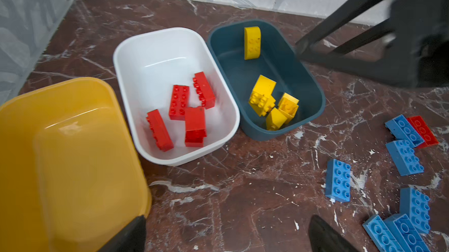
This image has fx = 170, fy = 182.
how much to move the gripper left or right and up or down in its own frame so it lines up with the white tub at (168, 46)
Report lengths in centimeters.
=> Left: 11.6 centimeters; up: 7.3 centimeters.
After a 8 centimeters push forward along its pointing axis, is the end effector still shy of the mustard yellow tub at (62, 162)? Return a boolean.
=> True
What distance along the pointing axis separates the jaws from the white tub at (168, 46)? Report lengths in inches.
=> Approximately 13.1 inches.
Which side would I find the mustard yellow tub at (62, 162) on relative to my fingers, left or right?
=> Left.
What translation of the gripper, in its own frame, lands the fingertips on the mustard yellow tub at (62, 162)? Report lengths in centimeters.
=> Left: 26.5 centimeters; down: 8.2 centimeters; forward: 16.8 centimeters.
